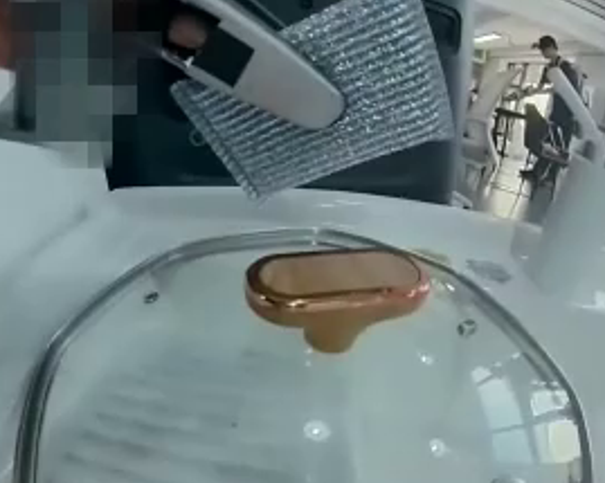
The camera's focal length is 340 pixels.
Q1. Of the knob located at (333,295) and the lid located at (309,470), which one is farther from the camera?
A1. The lid

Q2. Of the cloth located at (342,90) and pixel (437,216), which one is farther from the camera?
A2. Pixel (437,216)

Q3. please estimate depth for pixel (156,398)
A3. 17.4cm

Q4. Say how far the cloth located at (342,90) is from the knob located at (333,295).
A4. 11.2cm

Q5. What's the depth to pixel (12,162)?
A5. 26.0cm

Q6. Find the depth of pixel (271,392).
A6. 19.7cm

